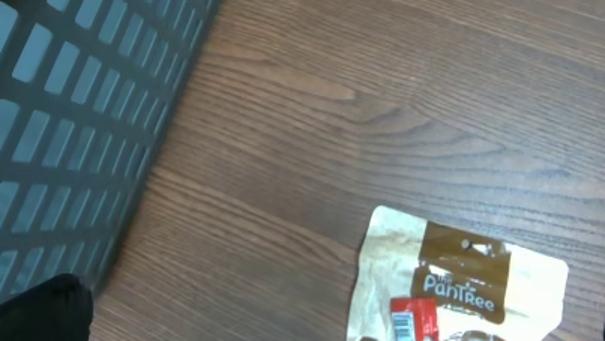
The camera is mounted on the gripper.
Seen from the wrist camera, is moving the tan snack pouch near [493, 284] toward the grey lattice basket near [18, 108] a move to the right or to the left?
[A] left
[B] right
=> A
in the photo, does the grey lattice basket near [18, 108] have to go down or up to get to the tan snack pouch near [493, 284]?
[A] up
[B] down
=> B
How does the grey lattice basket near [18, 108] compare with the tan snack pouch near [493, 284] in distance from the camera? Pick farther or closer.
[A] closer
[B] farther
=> A
